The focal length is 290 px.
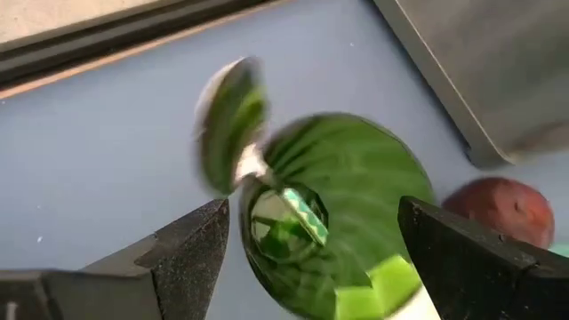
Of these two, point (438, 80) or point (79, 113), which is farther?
point (438, 80)

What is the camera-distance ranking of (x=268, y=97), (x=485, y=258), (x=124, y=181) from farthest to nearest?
(x=268, y=97) → (x=124, y=181) → (x=485, y=258)

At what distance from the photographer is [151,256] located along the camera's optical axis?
62 mm

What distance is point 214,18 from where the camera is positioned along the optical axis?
0.869ft

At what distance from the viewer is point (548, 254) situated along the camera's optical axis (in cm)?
6.4

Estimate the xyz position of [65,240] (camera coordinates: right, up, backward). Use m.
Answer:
(-0.149, -0.052, -0.192)

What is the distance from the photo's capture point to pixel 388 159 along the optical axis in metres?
0.144

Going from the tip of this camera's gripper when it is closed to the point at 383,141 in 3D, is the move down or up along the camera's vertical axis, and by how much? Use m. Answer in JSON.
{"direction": "up", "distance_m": 0.030}

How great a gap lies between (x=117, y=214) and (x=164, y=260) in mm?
173

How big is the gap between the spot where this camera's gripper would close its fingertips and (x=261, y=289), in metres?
0.133

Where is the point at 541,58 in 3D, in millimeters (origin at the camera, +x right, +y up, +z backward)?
(181, 74, -203)

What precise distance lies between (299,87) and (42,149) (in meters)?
0.205

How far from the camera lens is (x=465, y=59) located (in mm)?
248

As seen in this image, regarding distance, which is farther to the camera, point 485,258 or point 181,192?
point 181,192

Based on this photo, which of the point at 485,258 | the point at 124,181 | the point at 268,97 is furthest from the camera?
the point at 268,97

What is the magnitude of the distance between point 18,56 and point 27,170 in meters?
0.086

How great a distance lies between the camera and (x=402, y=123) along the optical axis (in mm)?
281

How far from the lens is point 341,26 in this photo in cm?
29.5

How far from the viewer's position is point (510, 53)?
21.8cm

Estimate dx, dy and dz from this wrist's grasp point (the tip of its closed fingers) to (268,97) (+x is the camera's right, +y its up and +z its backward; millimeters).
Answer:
(-26, 78, -149)

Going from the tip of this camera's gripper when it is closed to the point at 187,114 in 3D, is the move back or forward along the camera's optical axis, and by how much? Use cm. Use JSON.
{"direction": "forward", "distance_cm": 12.7}

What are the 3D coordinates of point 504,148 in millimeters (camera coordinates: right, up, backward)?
(195, 13, -256)

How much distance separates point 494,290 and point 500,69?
9.19 inches

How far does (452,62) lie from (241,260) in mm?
250

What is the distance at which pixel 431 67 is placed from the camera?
27.6cm

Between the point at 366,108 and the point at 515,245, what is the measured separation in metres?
0.222

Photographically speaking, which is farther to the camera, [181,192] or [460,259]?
[181,192]
